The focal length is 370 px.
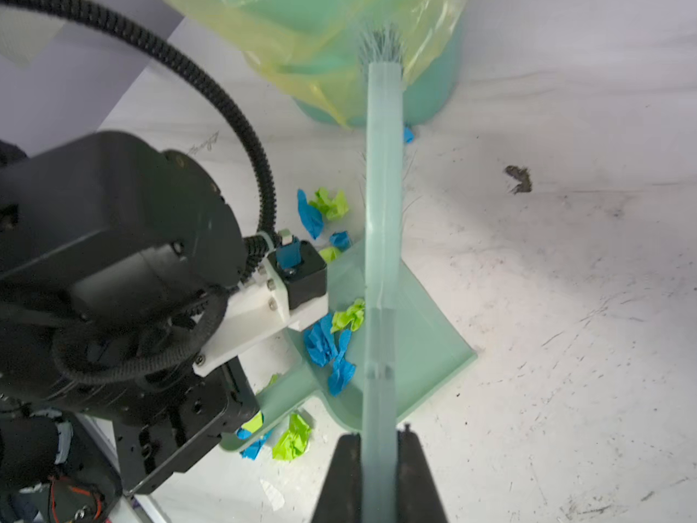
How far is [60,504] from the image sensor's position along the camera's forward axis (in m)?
0.386

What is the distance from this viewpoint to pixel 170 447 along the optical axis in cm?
20.6

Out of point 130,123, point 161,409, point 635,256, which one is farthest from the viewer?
point 130,123

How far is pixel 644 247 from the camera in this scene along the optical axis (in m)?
0.300

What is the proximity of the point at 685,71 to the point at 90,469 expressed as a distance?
0.682 metres

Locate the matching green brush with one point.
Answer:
[384,180]

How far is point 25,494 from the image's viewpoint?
40.6cm

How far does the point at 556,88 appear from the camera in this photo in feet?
1.165

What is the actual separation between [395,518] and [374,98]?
8.9cm

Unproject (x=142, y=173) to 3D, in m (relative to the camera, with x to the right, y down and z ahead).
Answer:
(-0.068, -0.028, 0.127)

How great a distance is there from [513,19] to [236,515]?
1.790 feet

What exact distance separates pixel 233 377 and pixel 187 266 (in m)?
0.116

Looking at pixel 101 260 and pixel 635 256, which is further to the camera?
pixel 635 256

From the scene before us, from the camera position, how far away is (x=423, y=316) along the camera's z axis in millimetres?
339

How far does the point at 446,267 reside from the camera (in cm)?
34.5

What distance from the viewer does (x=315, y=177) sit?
0.412 m

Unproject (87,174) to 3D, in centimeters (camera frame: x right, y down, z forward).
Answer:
(-7.9, -2.5, 11.7)

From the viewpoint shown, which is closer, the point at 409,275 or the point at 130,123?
the point at 409,275
